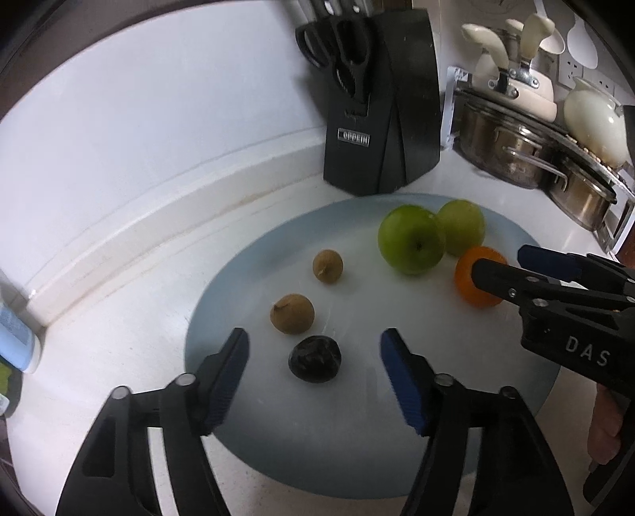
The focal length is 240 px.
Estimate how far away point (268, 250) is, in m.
0.19
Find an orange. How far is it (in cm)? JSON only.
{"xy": [463, 278], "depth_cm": 14.8}
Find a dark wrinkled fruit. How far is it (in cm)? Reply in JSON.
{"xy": [315, 363], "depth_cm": 11.9}
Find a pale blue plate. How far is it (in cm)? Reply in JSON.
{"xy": [357, 436], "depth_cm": 10.7}
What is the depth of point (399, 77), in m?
0.16
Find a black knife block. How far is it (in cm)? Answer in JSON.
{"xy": [380, 118], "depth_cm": 19.4}
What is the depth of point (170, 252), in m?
0.23
